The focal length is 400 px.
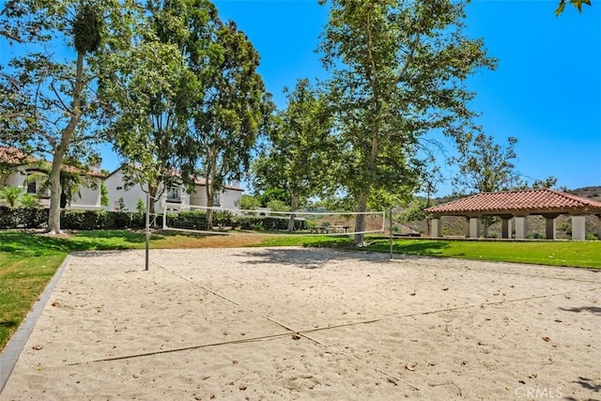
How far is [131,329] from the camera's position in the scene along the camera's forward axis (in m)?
4.68

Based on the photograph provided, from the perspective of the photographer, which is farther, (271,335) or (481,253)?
(481,253)

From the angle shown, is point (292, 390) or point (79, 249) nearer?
point (292, 390)

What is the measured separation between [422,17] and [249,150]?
1497 cm

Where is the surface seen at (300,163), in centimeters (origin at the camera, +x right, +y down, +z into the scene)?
(2, -176, 1916)

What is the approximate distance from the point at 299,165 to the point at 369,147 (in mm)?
3457

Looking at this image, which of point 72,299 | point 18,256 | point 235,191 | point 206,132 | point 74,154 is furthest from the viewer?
point 235,191

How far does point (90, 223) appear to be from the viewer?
2344cm

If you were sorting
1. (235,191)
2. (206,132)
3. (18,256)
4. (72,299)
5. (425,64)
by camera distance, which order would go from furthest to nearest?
(235,191), (206,132), (425,64), (18,256), (72,299)

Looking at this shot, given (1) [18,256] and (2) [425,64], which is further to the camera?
(2) [425,64]

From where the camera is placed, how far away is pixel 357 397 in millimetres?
2955

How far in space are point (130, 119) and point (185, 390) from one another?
16.7 meters

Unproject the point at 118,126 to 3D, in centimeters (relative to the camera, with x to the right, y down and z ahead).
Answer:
(-802, -327, 1762)

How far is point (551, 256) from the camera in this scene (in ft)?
41.4

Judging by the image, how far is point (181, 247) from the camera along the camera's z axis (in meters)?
19.4

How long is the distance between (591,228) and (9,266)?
32586mm

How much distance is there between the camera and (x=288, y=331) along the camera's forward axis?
462cm

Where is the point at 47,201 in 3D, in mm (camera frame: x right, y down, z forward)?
(-21894, 81, 34562)

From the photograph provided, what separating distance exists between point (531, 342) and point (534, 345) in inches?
3.9

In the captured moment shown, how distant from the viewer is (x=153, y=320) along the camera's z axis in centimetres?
509

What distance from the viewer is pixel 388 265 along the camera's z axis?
39.1 feet

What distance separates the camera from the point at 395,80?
17344mm

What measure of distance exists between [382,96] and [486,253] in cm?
761
